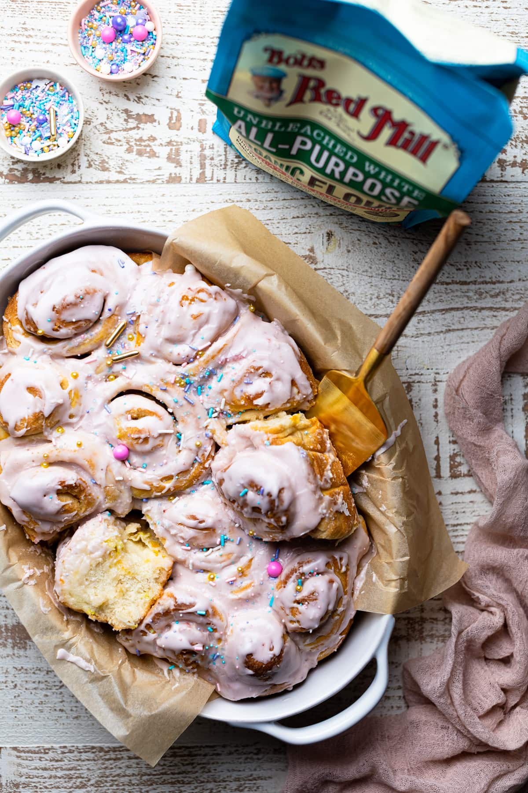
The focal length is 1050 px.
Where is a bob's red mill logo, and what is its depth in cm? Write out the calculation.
Position in the image: (352, 105)
Opposite edges: (264, 50), (431, 153)
Apparent size = sqrt((431 - 264)^2 + (153 - 50)^2) = 196 px
Real size ≈ 13.6 cm
Depth = focal length * real size / apparent size = 1050 * 13.6 / 196 = 72.9 cm
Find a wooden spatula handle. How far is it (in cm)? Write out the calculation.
Position in the image: (423, 281)
Opposite edges: (380, 352), (464, 213)
Apparent size = sqrt((464 - 380)^2 + (352 - 213)^2) = 162 px
Real size ≈ 10.9 cm
Depth = focal length * real size / apparent size = 1050 * 10.9 / 162 = 70.6 cm
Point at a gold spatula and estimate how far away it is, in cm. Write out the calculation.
Position in the image: (350, 390)
Opposite edges: (336, 450), (457, 209)
Apparent size = sqrt((457 - 336)^2 + (450 - 209)^2) = 270 px
Real size ≈ 20.1 cm
Depth = focal length * real size / apparent size = 1050 * 20.1 / 270 = 78.2 cm
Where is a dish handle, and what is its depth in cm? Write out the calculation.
Position in the image: (339, 717)
Opposite edges: (282, 740), (388, 672)
Apparent size = sqrt((388 - 282)^2 + (740 - 672)^2) = 126 px
Real size ≈ 9.4 cm
Depth = focal length * real size / apparent size = 1050 * 9.4 / 126 = 78.3 cm
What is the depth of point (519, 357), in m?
0.88
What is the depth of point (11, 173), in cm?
87.0
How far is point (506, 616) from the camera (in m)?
0.85
